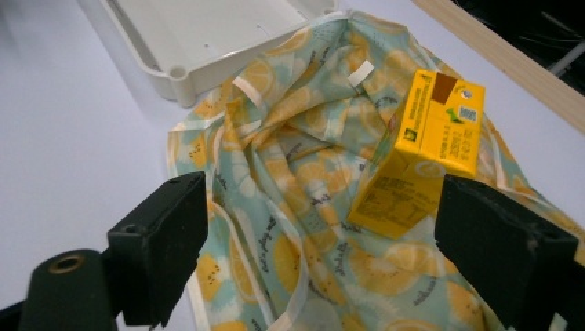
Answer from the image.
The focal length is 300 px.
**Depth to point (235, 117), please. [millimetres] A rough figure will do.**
218 mm.

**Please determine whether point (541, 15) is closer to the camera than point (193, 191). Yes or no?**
No.

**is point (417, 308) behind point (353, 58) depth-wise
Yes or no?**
No.

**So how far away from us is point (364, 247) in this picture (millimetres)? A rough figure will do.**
224 mm.

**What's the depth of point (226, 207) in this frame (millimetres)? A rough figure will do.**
197 mm.

